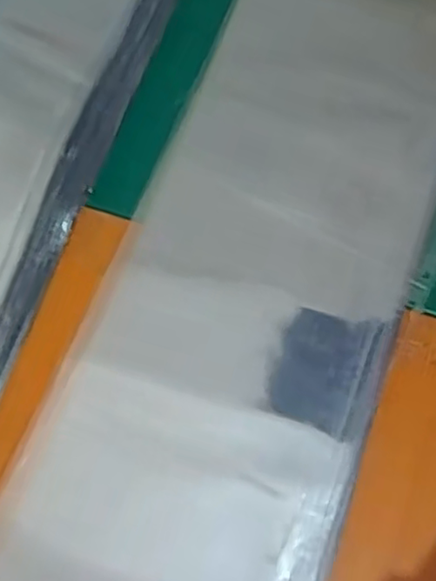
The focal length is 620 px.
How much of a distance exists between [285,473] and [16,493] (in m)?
0.137

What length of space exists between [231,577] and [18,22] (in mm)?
311

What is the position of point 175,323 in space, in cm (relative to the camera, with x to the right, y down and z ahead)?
(-2.1, 1.6, 34.6)

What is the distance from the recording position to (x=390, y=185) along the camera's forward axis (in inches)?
13.36

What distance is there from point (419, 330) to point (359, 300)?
36mm

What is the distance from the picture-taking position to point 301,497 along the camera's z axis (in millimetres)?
320

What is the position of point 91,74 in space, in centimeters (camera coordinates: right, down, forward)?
(-6.7, -11.8, 33.7)

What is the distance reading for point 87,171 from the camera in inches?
14.10

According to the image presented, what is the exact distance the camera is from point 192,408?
0.340 meters

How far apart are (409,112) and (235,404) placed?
191 millimetres

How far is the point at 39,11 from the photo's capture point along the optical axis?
345mm

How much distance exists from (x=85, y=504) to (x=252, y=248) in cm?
15.5

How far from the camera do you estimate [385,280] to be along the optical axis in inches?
13.34

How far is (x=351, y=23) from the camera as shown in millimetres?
355

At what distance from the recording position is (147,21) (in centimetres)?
35.8

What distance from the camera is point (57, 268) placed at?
369 mm

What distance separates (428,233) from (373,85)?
0.092 meters

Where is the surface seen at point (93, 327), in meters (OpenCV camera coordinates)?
(-0.066, 0.018, 0.356)
